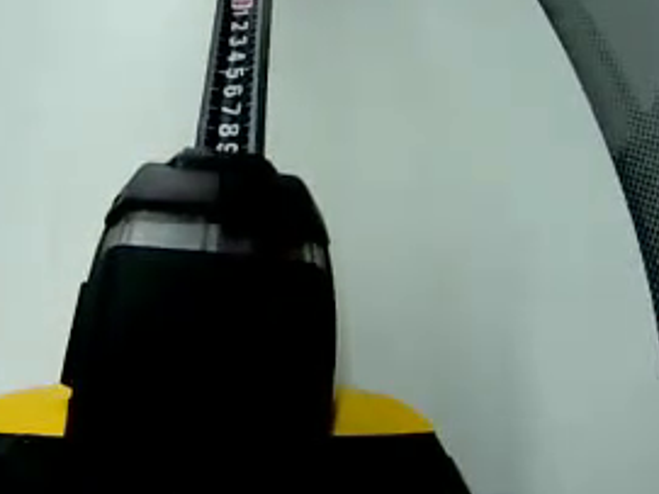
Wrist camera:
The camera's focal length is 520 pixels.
pixel [368, 200] → the black tape measure case at pixel [203, 320] length (millimeters) = 121
additional distance pixel [640, 215] beyond pixel [368, 200] (millimeters) = 73
depth of the black tape measure case at pixel [203, 320] (millimeters) = 83
measured distance pixel [543, 281] to pixel [443, 322] (millimeters) = 53
pixel [25, 103] / pixel [640, 215] distance (millimeters) = 331
3D distance between pixel [76, 42] and pixel [15, 32] (millimeters) = 33
pixel [15, 32] distance from viewpoint (millimeters) = 191
